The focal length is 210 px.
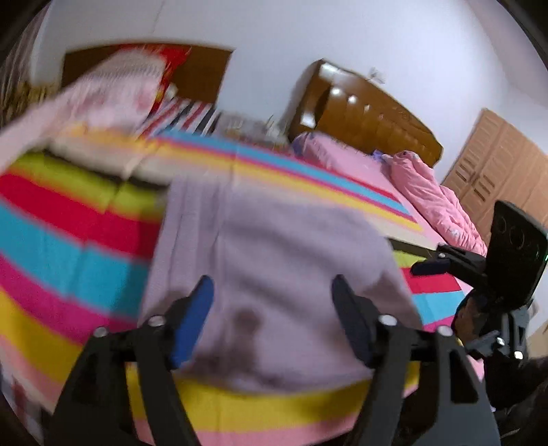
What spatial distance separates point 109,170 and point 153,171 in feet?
0.276

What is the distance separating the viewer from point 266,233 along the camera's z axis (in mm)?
203

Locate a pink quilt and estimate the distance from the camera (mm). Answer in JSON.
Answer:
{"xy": [432, 202], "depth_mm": 1066}

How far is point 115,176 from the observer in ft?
0.878

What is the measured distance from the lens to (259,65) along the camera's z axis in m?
1.243

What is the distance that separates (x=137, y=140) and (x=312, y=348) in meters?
0.483

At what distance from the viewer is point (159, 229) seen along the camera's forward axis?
9.33 inches

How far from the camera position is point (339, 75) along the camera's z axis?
1.297m

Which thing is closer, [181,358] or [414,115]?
[181,358]

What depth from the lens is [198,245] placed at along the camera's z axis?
0.175m

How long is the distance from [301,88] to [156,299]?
177.1 centimetres

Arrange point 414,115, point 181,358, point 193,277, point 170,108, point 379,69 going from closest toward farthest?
point 181,358 → point 193,277 → point 170,108 → point 379,69 → point 414,115

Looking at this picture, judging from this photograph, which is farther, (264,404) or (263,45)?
(263,45)

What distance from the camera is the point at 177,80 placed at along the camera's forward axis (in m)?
1.161

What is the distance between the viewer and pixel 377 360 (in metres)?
0.059

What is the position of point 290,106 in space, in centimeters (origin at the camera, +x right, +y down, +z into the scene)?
(14.1, -98.0, 153.3)

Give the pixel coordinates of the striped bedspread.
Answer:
(68, 247)

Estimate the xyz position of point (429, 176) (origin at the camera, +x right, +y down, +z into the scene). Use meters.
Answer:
(1.105, -0.356, 1.173)

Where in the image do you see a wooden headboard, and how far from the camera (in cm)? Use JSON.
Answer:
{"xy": [369, 120], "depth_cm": 153.6}

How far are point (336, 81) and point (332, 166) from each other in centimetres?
84.6
